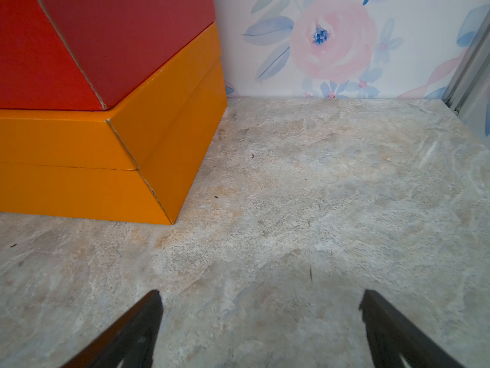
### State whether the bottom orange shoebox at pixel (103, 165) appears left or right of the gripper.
left

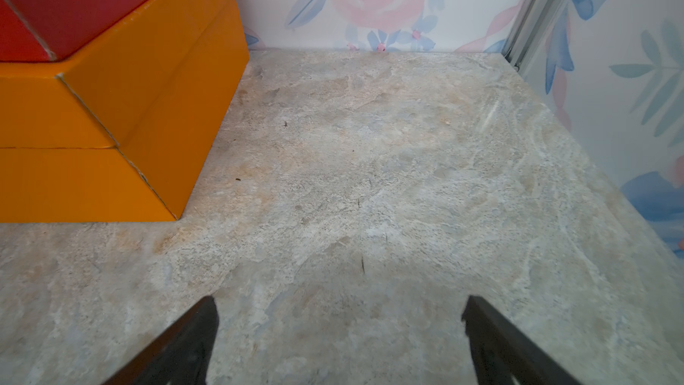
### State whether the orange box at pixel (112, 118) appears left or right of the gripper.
left

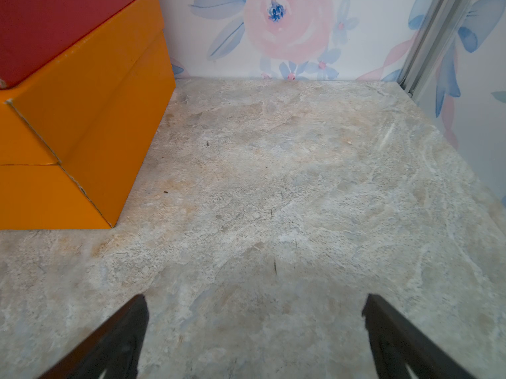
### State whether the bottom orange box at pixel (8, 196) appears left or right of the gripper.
left

